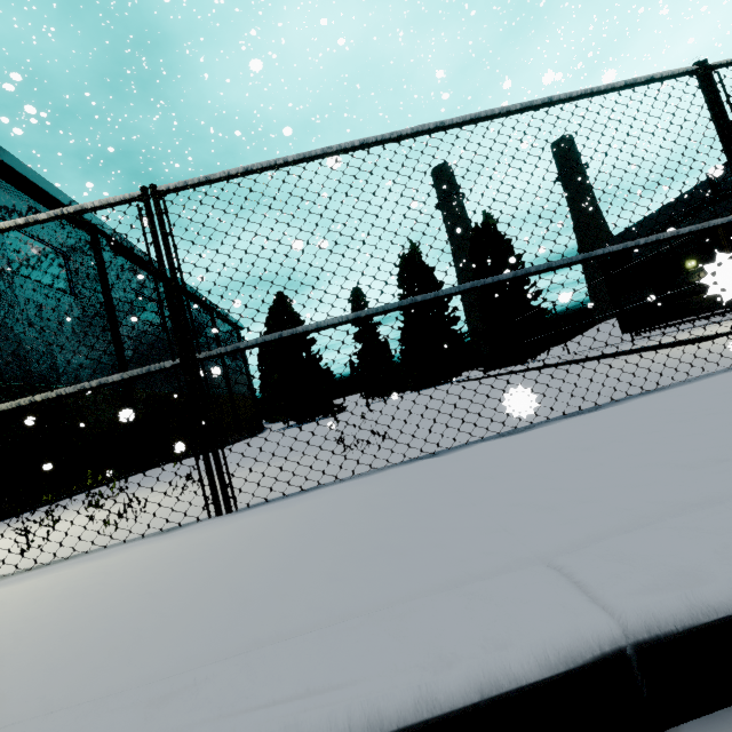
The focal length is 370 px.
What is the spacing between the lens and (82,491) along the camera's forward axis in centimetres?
1644

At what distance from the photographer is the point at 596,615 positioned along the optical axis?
0.84 m

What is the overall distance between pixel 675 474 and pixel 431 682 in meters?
1.39

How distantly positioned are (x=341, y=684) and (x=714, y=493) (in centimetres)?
139

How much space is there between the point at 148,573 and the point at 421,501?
165cm

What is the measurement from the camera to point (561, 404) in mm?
4000

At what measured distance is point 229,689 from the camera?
912mm

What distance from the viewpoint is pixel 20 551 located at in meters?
4.09

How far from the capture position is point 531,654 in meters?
0.80

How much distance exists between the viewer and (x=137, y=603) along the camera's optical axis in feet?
5.68

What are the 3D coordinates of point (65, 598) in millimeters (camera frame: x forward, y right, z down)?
(2055, -1685, 1307)

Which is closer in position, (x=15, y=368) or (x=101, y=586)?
(x=101, y=586)

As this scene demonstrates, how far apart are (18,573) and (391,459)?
322 centimetres

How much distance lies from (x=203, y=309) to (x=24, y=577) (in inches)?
1661

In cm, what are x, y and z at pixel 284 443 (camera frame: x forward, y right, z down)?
(1272, -284, 268)

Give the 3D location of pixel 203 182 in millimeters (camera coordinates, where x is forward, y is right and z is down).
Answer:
(3361, -1497, -1686)

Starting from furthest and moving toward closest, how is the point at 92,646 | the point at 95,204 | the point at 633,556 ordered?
the point at 95,204, the point at 92,646, the point at 633,556

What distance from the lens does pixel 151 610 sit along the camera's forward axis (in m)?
1.59

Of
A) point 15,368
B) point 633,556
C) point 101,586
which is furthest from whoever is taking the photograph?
point 15,368

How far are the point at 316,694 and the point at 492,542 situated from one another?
80cm

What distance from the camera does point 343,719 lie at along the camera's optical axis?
29.9 inches

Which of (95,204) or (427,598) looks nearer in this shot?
(427,598)

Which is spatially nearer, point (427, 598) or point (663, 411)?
point (427, 598)
